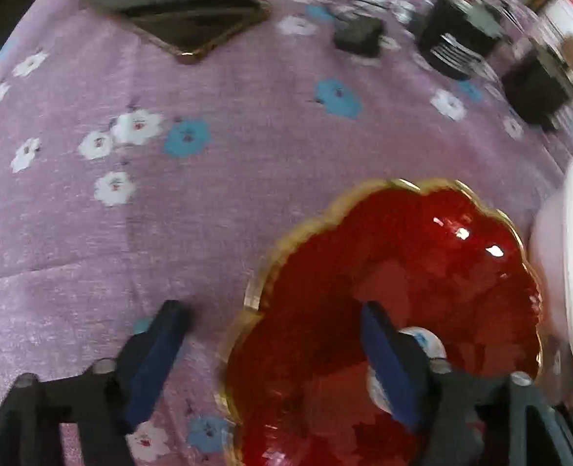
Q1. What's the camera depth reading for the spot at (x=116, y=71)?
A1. 138 mm

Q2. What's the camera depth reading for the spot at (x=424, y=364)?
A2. 77 mm

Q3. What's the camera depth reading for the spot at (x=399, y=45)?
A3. 177 mm

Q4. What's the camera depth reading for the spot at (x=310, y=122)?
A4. 149 mm

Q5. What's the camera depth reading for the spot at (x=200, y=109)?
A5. 141 mm

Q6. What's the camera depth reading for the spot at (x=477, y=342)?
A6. 130 mm

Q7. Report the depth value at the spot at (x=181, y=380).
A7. 109 mm

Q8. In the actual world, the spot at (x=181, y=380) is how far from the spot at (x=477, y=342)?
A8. 147 mm

